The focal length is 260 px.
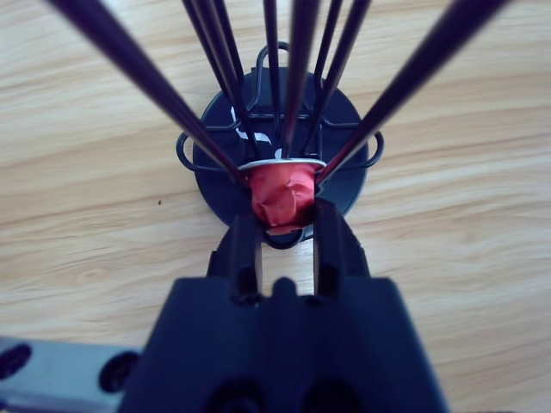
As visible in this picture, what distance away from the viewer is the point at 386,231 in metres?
0.172

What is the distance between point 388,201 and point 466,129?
0.073m

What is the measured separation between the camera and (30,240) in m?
0.166

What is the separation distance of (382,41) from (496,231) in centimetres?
15.0

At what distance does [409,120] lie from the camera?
0.171 m

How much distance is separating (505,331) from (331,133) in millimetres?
183

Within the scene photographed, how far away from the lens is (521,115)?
0.568 feet

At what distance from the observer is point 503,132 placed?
17.3 cm

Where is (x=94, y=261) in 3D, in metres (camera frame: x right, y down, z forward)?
(-0.124, 0.029, 0.167)

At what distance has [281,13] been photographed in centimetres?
16.9

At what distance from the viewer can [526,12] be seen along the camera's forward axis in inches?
6.79

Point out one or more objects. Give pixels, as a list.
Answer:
- red capsule [280,196]

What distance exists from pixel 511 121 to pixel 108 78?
275 mm

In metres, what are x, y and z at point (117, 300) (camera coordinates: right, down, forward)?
(-0.109, 0.054, 0.168)

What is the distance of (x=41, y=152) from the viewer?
0.166 metres
